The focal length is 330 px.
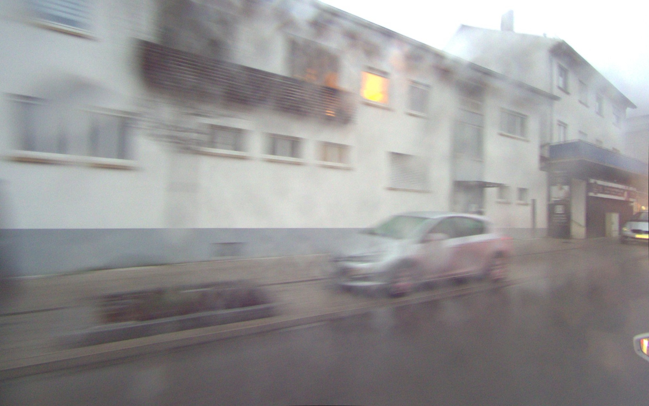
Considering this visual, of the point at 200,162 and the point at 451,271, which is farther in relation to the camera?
the point at 200,162

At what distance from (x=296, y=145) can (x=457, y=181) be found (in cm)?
753

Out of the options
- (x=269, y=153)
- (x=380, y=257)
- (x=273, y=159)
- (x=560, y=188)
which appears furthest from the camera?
(x=560, y=188)

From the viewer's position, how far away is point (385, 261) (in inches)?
232

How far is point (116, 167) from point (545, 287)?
19.5 metres

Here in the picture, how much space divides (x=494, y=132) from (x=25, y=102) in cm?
1650

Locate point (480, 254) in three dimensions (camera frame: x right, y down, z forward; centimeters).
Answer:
(323, 99, 702)

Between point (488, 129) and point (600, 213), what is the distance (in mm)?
10325

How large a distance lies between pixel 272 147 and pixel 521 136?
41.3 feet

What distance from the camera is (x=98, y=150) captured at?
759 centimetres

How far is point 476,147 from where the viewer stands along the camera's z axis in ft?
49.9

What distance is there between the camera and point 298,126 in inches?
401

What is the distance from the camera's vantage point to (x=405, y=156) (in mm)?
12673

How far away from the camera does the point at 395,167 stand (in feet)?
40.7

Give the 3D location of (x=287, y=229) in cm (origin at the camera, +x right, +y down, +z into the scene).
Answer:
(-118, 70, 1000)

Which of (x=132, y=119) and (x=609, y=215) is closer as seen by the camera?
(x=132, y=119)

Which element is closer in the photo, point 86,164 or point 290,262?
point 86,164

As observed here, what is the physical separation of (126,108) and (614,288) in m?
11.1

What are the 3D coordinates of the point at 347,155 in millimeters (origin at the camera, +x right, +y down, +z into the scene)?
(707, -1626, 11211)

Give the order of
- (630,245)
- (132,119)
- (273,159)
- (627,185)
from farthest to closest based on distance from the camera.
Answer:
1. (627,185)
2. (630,245)
3. (273,159)
4. (132,119)

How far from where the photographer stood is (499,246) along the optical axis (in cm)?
728

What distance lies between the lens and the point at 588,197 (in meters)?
18.5

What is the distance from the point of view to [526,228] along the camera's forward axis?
1687 centimetres
